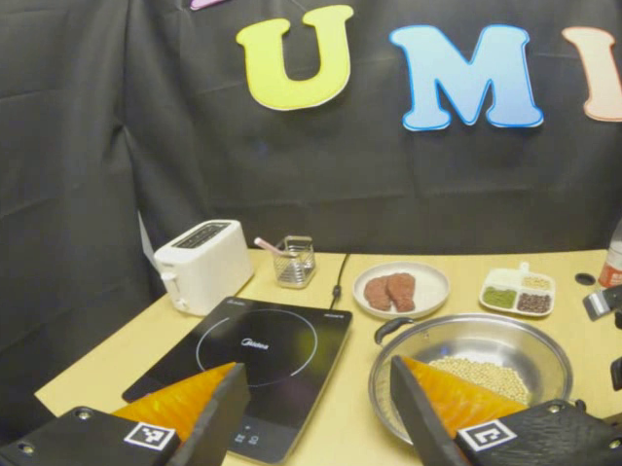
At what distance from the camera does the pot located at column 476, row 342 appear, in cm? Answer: The pot located at column 476, row 342 sits about 46cm away.
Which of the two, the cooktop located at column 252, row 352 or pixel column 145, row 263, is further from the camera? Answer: That's pixel column 145, row 263.
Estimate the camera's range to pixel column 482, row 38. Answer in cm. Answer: Depth: 59cm.
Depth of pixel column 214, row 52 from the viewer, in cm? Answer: I'd say 83cm.
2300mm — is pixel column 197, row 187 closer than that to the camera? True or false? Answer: true
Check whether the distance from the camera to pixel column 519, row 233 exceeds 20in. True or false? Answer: true
